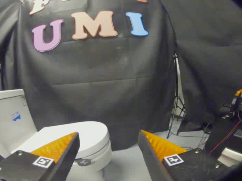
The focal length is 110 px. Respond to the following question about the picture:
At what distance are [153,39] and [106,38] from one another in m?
0.416

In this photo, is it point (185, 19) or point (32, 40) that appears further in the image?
point (185, 19)

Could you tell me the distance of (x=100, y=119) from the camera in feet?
2.827

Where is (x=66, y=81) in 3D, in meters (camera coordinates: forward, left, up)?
(0.800, 0.417, 0.076)

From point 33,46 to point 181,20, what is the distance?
1.470m

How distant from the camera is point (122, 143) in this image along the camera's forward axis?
0.922m

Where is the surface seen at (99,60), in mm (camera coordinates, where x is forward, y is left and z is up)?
(839, 164, 266)

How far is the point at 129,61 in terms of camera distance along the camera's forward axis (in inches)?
34.40

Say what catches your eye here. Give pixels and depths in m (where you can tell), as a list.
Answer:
- light stand (176, 99): 1.073 m
- white toilet (93, 165)
- lid (89, 136)

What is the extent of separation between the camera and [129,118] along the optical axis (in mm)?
911

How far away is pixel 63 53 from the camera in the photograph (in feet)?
2.559

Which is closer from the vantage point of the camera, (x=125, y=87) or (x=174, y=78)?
(x=125, y=87)

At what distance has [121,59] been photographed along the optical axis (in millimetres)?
866

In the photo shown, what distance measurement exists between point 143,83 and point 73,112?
2.027 ft

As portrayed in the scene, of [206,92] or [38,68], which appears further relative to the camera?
[206,92]

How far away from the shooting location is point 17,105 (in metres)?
0.440

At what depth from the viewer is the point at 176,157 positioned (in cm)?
6.7

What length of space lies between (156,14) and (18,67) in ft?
4.759
